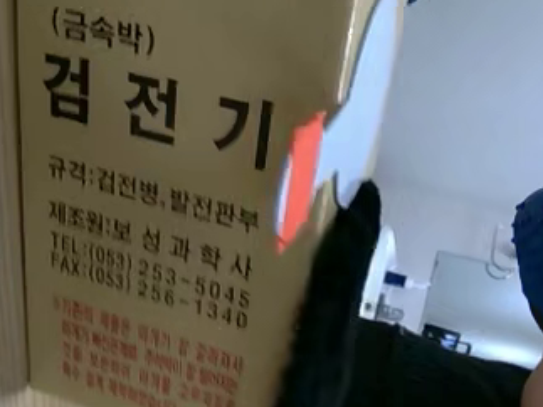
What is the true 3D distance from point x=157, y=216 to point x=190, y=389? (in centimeters) Round it. Answer: 6 centimetres
Work out how far point x=303, y=369 is from point x=382, y=243. (in centimeters) Round it. Answer: 215 centimetres
Estimate the distance from the camera to point x=303, y=369. (in centimeters) Round it. Answer: 20 centimetres
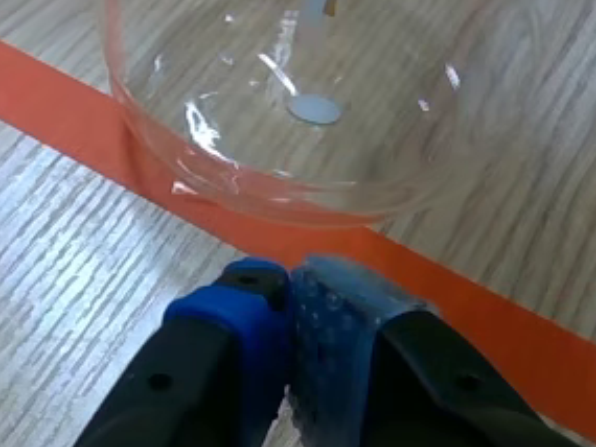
What is the true 3D distance from point x=473, y=201 to point x=540, y=49? (in centimeters) Round it. Answer: 5 centimetres
Work out how far point x=67, y=118 is from point x=490, y=427. (in centimeters) Round it. Answer: 14 centimetres
Estimate the distance from the camera to point x=540, y=49. (in centimeters) Round it. Answer: 22 centimetres
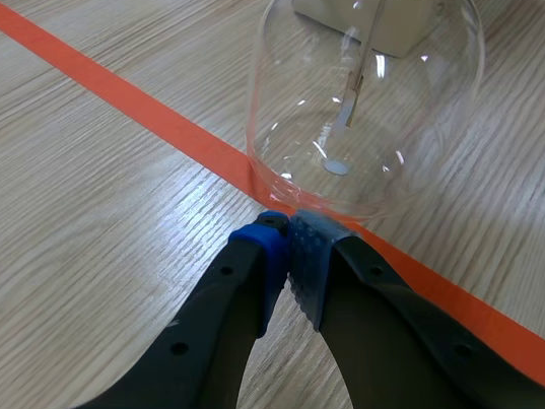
What is the true 3D distance from point x=33, y=185 to point x=332, y=310? (in centimeters) Round it. Answer: 16 centimetres
Work out how far point x=65, y=21 is from point x=217, y=199. (in centimeters) Round it. Answer: 19 centimetres
Estimate the distance from the camera to point x=160, y=402. (in centimeters) Round it. Answer: 7 centimetres
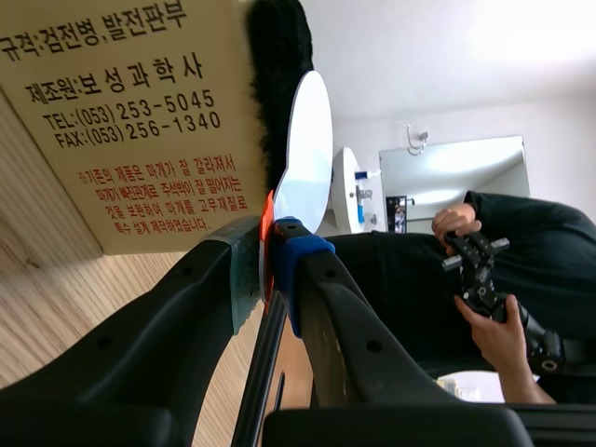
What is the true 3D distance from point x=32, y=117 to point x=365, y=254? (in centimeters) Round it. Answer: 79 centimetres
Work out how far point x=153, y=223 is from point x=398, y=19. (in centimeters) Round it. Answer: 158 centimetres
Estimate the distance from the camera to point x=388, y=113. (in centimeters) Round it. Answer: 233 centimetres
